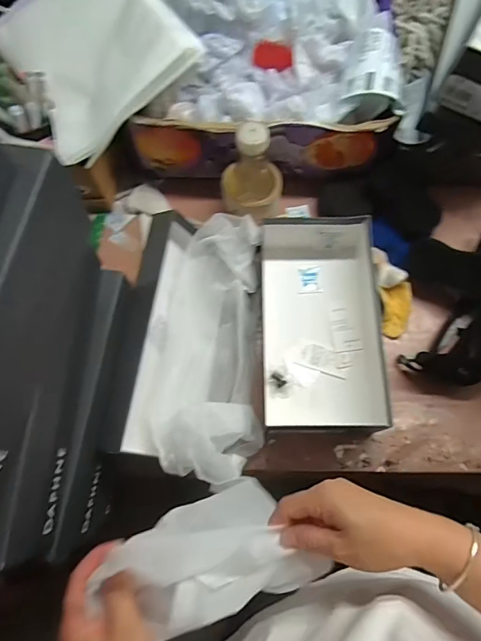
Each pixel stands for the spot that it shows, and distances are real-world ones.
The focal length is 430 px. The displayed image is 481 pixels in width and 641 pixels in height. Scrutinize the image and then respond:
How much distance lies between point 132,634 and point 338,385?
15.34 inches

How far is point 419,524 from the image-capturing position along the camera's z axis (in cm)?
32.9

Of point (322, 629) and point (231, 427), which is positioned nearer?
point (322, 629)

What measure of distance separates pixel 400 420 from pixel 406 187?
1.133ft

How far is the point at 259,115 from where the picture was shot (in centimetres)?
63.8

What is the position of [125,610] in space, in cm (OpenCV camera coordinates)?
(-9.0, 22.8, 33.7)

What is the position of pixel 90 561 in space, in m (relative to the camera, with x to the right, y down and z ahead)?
(-0.126, 0.202, 0.360)

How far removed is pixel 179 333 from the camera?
0.582 meters

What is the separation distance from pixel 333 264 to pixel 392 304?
4.28 inches

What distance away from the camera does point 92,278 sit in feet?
1.468

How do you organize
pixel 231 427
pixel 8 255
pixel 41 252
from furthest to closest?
pixel 231 427, pixel 41 252, pixel 8 255

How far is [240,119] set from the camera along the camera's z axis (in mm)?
640

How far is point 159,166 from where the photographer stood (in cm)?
71.2

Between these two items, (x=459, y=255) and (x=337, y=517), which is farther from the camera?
(x=459, y=255)

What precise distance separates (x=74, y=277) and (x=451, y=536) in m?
0.371

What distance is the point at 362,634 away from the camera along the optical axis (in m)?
0.308

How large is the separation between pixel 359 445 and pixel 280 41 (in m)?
0.604

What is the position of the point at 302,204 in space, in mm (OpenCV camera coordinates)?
(103, -194, 717)

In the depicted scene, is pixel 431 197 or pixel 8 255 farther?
pixel 431 197

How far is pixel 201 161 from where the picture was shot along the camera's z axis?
2.248 feet

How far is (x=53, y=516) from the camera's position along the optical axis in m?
0.392

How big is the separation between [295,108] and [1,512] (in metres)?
0.584

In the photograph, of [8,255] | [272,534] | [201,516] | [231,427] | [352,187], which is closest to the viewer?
[8,255]
